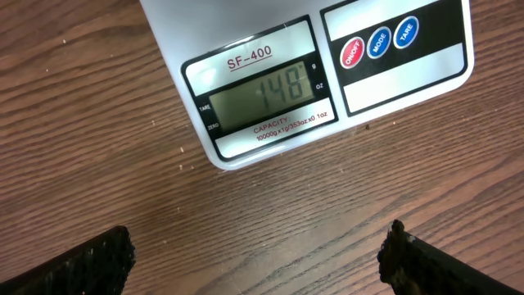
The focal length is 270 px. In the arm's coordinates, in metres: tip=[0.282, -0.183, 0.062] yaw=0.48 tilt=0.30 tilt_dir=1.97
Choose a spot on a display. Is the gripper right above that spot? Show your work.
Display: at (248, 102)
Going straight down, the gripper lands at: (259, 185)
Offset right in the picture ~ -0.006 m
Offset up in the picture ~ 0.051 m
Picture right, in the arm's axes = (cos(yaw), sin(yaw)) = (cos(0.48), sin(0.48)) = (0.887, 0.462)
Picture up, in the arm's axes = (-sin(yaw), cos(yaw)) = (-0.462, 0.887)
Move = offset right * picture right + offset up * picture up = -0.006 * (0.887, 0.462) + 0.051 * (-0.462, 0.887) = (-0.029, 0.042) m
Target = tip + move = (0.282, -0.183) + (-0.029, 0.042) = (0.253, -0.141) m
Length of the move = sqrt((-0.029)**2 + 0.042**2) = 0.051 m
Lined up (within 0.02 m)? 0.051 >= 0.02, so no
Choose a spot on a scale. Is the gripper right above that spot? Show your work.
Scale: at (291, 69)
Going straight down, the gripper lands at: (259, 185)
Offset right in the picture ~ 0.016 m
Offset up in the picture ~ 0.067 m
Picture right, in the arm's axes = (cos(yaw), sin(yaw)) = (cos(0.48), sin(0.48)) = (0.887, 0.462)
Picture up, in the arm's axes = (-sin(yaw), cos(yaw)) = (-0.462, 0.887)
Move = offset right * picture right + offset up * picture up = 0.016 * (0.887, 0.462) + 0.067 * (-0.462, 0.887) = (-0.017, 0.067) m
Target = tip + move = (0.282, -0.183) + (-0.017, 0.067) = (0.265, -0.116) m
Length of the move = sqrt((-0.017)**2 + 0.067**2) = 0.069 m
Lined up (within 0.02 m)? 0.069 >= 0.02, so no
